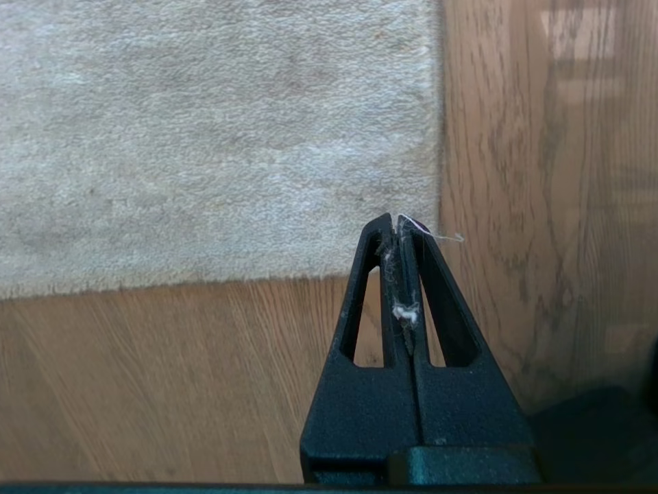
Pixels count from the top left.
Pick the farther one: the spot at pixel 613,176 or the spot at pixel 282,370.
the spot at pixel 282,370
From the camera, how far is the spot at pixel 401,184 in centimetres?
41.5 cm
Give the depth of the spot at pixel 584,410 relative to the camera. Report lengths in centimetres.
43.6 cm
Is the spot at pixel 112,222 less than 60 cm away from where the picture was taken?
yep
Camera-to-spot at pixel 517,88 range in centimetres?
38.9 cm
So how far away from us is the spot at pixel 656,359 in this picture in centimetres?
45.2 cm
